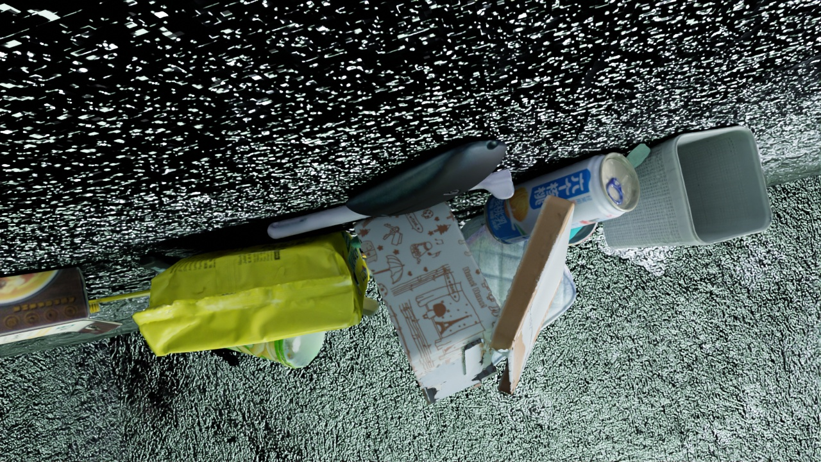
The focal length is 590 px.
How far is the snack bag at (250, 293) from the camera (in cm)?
52.9
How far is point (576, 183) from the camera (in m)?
0.491
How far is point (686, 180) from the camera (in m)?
0.481
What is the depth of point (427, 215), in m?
0.546
